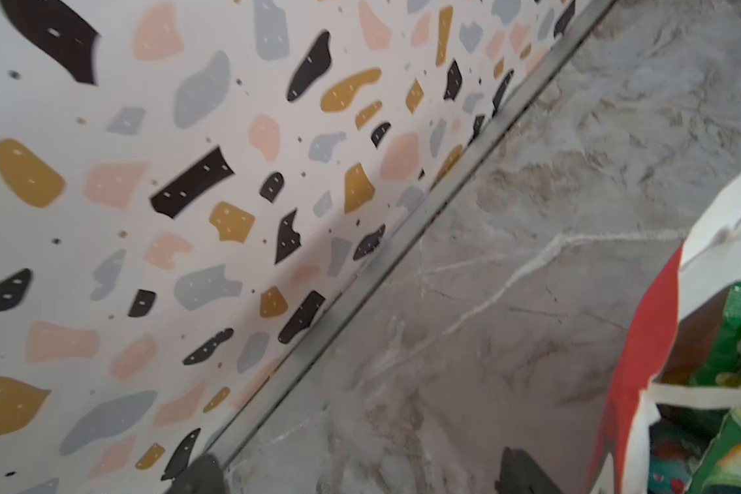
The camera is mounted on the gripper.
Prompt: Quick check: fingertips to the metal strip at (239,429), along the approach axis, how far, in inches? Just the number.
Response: 8.6

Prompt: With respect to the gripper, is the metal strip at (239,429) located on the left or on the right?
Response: left

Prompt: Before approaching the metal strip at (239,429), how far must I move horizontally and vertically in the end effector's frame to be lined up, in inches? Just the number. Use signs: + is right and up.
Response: [-4.3, -9.3]

